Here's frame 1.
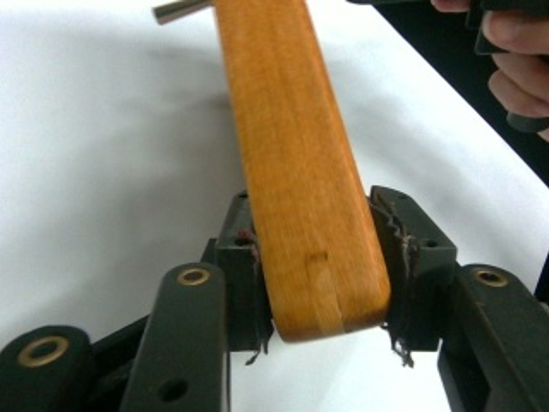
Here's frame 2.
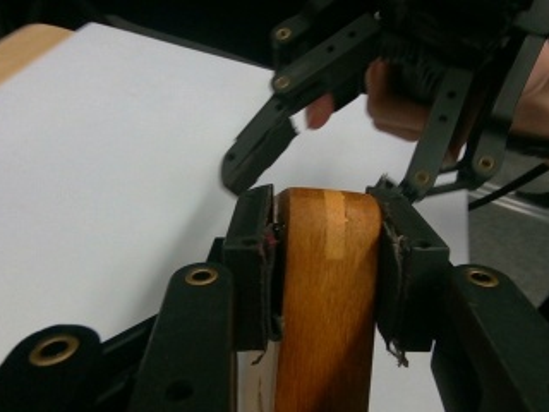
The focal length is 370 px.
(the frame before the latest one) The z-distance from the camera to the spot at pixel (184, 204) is 17cm.
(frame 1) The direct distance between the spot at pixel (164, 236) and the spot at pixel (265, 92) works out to 9cm.
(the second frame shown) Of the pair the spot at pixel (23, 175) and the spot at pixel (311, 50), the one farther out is the spot at pixel (23, 175).
